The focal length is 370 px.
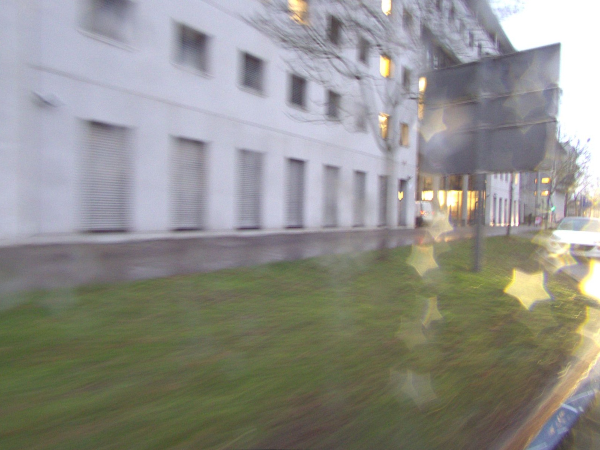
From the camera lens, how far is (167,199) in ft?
37.1

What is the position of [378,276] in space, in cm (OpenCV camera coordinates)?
(141, 89, 686)

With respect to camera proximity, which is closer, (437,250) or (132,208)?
(132,208)

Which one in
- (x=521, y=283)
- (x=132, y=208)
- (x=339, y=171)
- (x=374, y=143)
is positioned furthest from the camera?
(x=374, y=143)

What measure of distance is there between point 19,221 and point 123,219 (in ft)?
8.59

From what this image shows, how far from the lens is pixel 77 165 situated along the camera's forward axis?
924 centimetres

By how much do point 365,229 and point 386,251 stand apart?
10.4m

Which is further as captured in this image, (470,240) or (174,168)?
(470,240)

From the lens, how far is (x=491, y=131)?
338 inches

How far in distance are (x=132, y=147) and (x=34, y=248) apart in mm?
3710

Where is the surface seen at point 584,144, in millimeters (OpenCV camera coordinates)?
(20256, -5538, 28069)

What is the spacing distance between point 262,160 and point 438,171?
732 cm

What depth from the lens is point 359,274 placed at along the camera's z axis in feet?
22.7

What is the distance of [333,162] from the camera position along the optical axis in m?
18.2

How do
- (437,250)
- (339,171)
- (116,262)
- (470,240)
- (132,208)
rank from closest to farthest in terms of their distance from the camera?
1. (116,262)
2. (132,208)
3. (437,250)
4. (470,240)
5. (339,171)

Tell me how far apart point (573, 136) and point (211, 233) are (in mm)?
26920

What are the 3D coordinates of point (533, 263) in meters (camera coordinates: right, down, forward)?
(6.90, 1.08, 11.57)

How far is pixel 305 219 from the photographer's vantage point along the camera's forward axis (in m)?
16.8

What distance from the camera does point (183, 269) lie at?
6.35 m

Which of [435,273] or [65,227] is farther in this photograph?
[65,227]

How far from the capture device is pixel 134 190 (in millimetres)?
10461

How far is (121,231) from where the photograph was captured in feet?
33.4

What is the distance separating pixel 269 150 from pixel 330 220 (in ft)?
17.5
